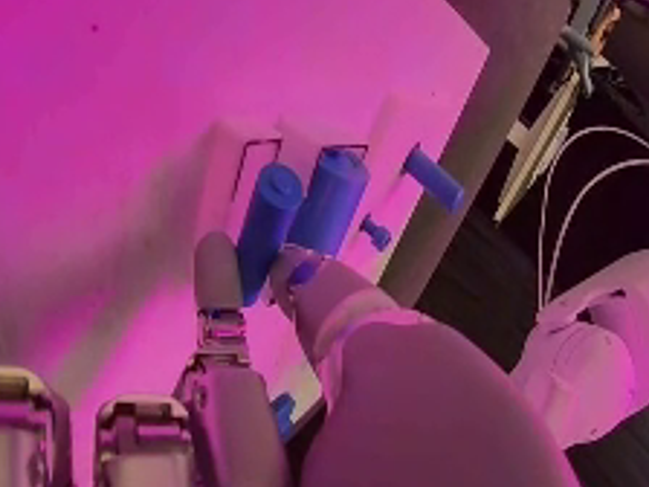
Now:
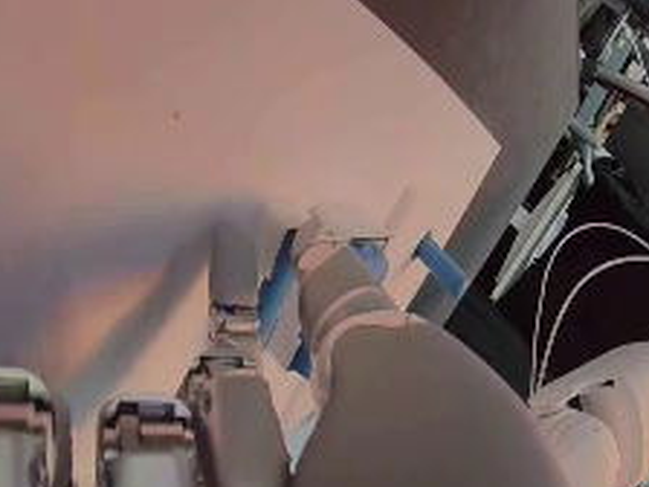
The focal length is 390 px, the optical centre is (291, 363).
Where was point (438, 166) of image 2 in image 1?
[421, 70]
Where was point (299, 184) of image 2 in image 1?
[258, 93]
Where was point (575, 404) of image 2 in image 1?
[584, 317]
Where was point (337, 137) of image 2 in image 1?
[296, 38]
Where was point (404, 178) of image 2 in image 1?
[382, 83]
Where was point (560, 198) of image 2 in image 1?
[559, 111]
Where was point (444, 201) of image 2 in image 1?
[432, 110]
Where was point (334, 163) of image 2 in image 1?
[297, 68]
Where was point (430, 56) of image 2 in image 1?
out of view
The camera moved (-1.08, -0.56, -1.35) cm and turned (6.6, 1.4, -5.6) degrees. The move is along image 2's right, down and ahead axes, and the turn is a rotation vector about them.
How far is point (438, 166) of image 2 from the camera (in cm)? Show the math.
In image 1: (421, 70)
Lens distortion: too large to triangulate
Depth ≈ 22.3 cm
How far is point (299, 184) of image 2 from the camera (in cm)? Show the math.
In image 1: (258, 93)
Lens distortion: too large to triangulate
Depth ≈ 13.8 cm
